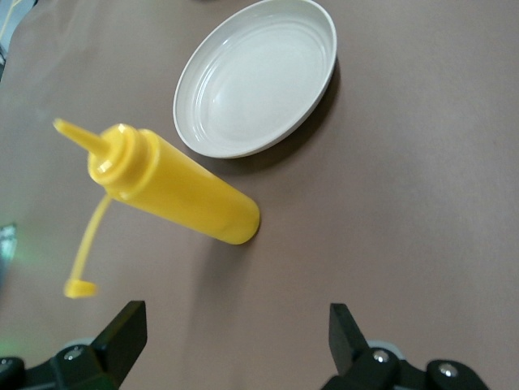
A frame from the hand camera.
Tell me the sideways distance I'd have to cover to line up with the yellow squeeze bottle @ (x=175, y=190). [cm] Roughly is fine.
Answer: 4 left
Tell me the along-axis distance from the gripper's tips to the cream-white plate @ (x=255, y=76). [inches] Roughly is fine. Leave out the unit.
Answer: 8
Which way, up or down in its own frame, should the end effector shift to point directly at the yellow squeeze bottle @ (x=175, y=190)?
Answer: up
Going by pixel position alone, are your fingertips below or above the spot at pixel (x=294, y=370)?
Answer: above
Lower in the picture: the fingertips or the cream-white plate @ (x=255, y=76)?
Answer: the fingertips
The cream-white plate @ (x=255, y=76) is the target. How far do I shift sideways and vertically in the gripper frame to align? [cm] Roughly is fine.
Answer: 1 right; 17 up
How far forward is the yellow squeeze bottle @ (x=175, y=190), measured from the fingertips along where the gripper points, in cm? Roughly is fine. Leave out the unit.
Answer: 4
